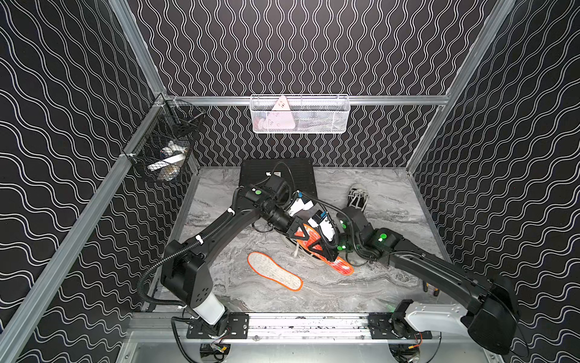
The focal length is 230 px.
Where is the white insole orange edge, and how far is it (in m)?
(263, 264), 0.891 m
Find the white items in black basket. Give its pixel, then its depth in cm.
(172, 156), 76.3 cm
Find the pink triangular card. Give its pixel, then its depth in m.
(286, 120), 0.889 m
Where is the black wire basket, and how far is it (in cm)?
(161, 150), 85.4 cm
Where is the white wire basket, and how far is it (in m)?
(284, 113), 0.942 m
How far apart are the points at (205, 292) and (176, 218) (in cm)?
71.3
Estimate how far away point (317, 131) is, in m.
0.94
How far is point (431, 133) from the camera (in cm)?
106.0
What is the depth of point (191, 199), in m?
1.12
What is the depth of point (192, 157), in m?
1.19
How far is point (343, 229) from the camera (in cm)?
60.4
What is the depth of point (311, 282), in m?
0.85
